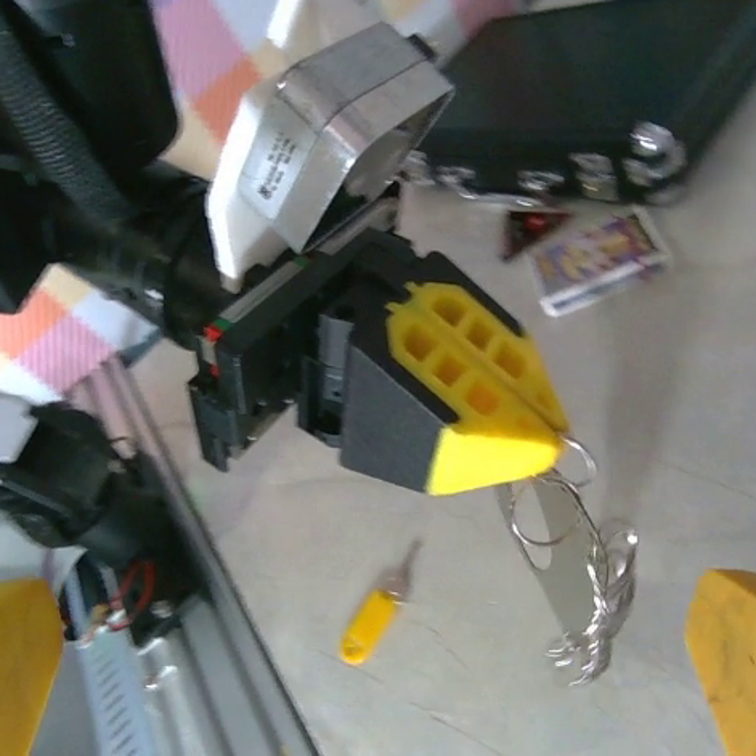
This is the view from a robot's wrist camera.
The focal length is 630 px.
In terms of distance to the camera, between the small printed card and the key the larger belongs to the small printed card.
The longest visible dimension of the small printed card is 8.8 centimetres.
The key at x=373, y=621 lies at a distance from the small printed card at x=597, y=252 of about 29.9 centimetres.
